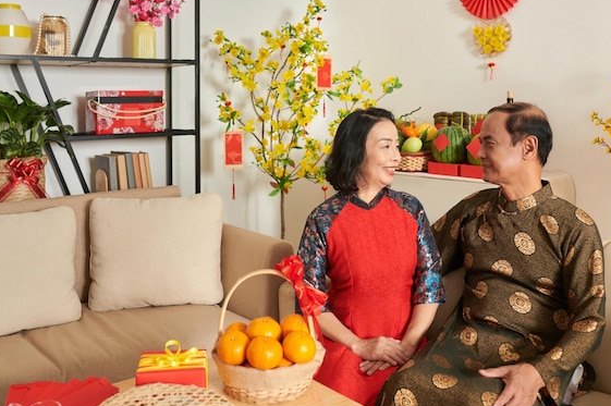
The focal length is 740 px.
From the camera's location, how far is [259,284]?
2826 millimetres

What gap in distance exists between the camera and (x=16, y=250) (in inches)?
101

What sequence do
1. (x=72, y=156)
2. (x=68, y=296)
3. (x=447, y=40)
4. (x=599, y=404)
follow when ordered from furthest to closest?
(x=447, y=40) → (x=72, y=156) → (x=68, y=296) → (x=599, y=404)

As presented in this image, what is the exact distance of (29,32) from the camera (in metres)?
3.13

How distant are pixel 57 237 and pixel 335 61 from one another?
96.2 inches

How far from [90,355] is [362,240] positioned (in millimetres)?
960

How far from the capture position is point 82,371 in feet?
7.74

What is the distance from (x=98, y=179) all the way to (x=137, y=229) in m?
0.74

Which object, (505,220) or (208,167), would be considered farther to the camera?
(208,167)

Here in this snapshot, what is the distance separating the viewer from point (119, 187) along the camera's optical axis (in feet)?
11.3

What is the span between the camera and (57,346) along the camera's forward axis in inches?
96.4

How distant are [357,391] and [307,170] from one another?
5.75 feet

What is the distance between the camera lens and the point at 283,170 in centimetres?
378

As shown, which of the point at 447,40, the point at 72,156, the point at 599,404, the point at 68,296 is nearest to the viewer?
the point at 599,404

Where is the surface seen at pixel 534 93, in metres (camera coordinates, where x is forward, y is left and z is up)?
(3.50, -1.09, 0.52)

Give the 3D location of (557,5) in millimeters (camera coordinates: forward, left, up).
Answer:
(3394, -1160, 909)

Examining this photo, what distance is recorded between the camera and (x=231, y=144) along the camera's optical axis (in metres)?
3.57

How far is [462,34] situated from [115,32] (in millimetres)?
1751

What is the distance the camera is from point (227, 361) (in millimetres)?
1676

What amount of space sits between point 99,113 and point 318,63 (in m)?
1.07

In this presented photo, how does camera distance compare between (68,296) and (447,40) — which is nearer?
(68,296)

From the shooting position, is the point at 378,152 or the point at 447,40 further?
the point at 447,40

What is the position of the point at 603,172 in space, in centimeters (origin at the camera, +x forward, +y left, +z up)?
(325, -132, 14)
